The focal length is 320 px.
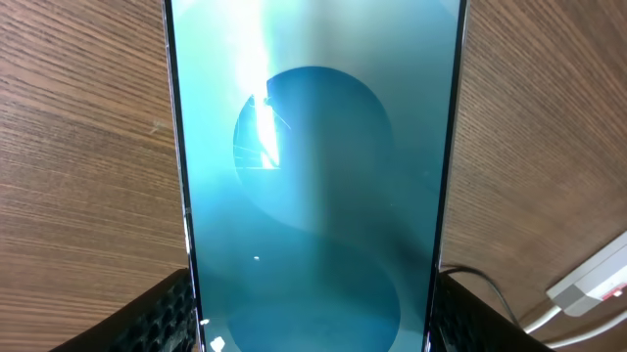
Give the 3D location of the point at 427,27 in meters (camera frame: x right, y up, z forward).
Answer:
(0.026, 0.035, 0.073)

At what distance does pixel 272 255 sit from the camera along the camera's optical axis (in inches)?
3.50

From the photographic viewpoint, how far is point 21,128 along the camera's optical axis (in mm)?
136

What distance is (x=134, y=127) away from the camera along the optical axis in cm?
14.7

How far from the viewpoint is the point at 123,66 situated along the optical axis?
132 mm

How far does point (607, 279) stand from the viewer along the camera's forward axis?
1.032ft

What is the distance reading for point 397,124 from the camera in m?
0.079

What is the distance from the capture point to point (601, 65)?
0.188 meters

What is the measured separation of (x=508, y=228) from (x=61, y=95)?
1.017ft

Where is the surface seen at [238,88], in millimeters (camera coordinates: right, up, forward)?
(-19, 22, 78)

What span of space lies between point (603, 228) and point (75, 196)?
42.4 centimetres

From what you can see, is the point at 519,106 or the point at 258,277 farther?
the point at 519,106

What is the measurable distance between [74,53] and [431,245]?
15.0 centimetres

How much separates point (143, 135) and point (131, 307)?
103 millimetres

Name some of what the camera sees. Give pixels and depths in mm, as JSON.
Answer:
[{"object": "phone", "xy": [313, 176], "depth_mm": 83}]

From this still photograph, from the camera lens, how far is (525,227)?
0.269 m

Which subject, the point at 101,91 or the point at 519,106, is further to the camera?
the point at 519,106
